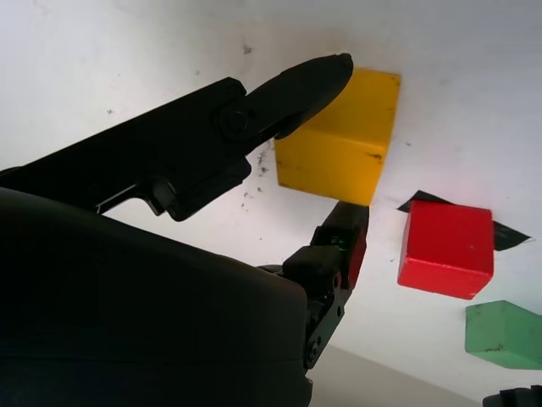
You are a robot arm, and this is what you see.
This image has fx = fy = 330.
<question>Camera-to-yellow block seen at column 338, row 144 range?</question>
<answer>14.1 cm</answer>
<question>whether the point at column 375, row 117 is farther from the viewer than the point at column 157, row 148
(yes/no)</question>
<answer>Yes</answer>
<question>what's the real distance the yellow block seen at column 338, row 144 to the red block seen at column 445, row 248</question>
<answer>11.2 cm</answer>
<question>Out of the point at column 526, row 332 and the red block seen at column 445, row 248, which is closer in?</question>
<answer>The red block seen at column 445, row 248</answer>
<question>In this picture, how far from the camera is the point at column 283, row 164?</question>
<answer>16.2 cm</answer>
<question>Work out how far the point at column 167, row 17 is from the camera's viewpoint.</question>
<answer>17.8 cm</answer>
